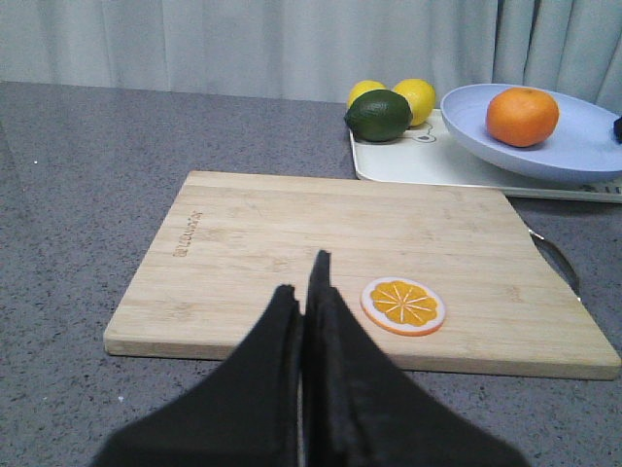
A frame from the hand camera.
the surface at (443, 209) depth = 46.2 cm
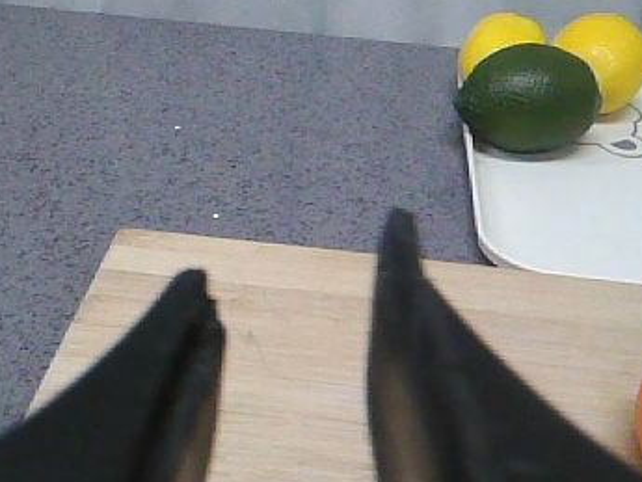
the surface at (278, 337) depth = 38.8 cm
